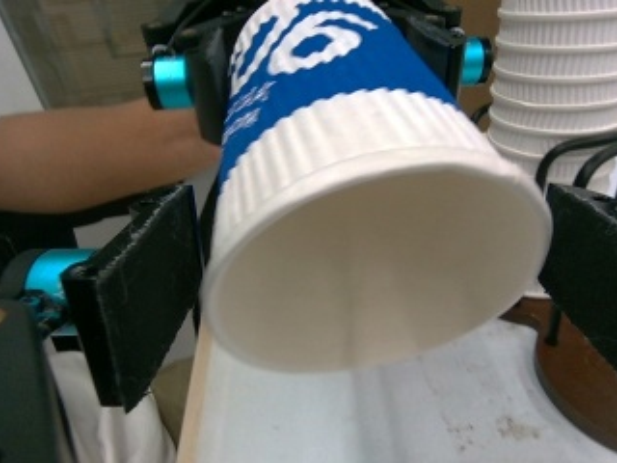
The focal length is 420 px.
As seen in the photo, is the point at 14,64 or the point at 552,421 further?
the point at 14,64

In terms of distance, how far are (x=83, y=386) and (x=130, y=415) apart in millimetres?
51

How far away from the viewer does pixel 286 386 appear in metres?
0.266

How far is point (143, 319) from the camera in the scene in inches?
3.08

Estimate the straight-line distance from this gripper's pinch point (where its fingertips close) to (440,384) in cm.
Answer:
17.6

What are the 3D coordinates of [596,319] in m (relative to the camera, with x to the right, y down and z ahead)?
(0.058, 0.018, 0.080)

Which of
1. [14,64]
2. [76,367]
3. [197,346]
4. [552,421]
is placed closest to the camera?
[552,421]

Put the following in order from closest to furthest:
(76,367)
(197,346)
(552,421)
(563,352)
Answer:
(552,421), (563,352), (197,346), (76,367)

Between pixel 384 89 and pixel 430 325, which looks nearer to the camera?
pixel 384 89

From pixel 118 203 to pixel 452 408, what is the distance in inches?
12.94

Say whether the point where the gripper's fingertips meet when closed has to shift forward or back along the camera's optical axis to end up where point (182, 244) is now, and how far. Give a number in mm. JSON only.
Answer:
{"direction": "back", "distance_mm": 18}

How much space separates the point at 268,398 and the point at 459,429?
113 millimetres

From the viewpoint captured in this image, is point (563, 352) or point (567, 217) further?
point (563, 352)

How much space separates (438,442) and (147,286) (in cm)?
20.1

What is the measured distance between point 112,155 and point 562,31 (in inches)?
12.74

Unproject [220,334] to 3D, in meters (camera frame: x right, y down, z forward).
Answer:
(-0.018, 0.022, 0.090)

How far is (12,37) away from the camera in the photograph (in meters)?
1.645

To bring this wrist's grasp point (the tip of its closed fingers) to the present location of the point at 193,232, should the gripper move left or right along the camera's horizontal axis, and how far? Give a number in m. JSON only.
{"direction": "left", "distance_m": 0.043}

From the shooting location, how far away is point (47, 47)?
1.687 meters

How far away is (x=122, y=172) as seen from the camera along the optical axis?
0.359 metres

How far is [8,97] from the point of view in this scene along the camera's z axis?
5.758 feet

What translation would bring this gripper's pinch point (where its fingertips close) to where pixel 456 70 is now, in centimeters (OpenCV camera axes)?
(2.8, -5.5, 1.1)

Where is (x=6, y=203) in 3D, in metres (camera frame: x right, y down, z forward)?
(-0.253, -0.024, 0.367)

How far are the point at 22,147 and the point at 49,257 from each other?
320 millimetres

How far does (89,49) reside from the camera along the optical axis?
1.716 meters

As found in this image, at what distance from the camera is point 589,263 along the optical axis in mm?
81

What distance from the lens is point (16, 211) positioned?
38.0cm
